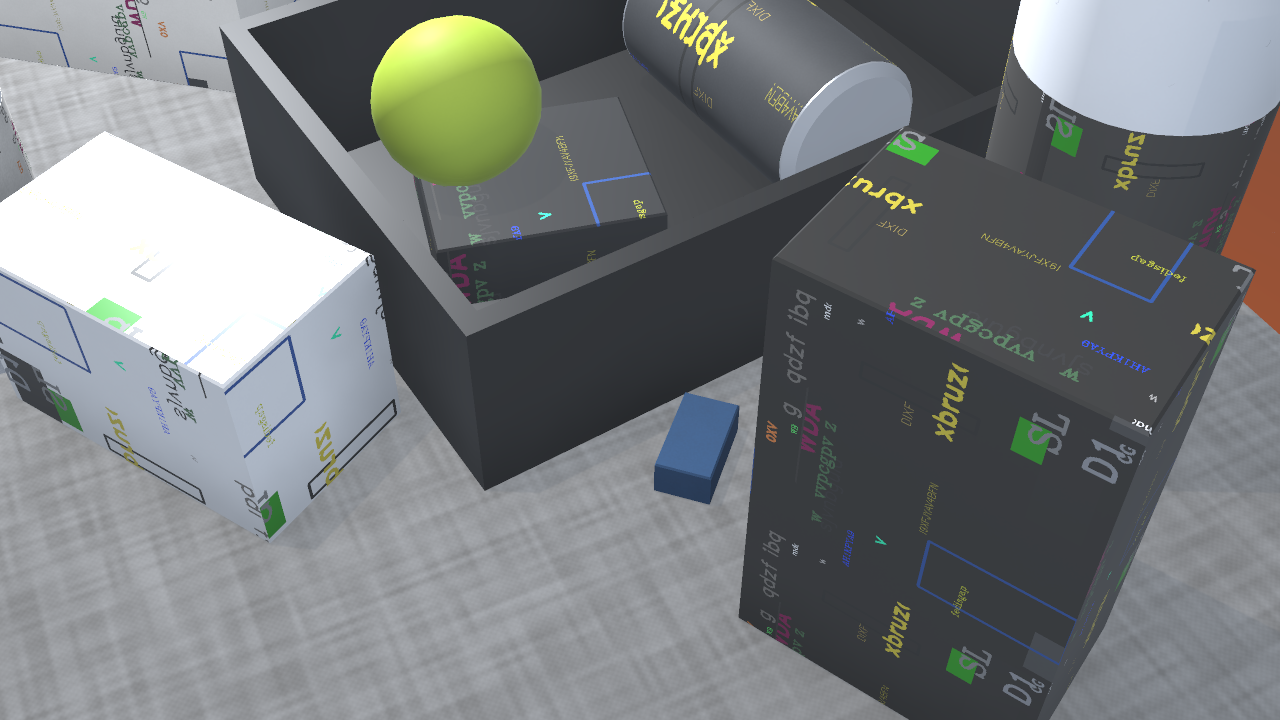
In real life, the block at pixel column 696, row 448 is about 37mm long.
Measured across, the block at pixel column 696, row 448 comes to 22mm.
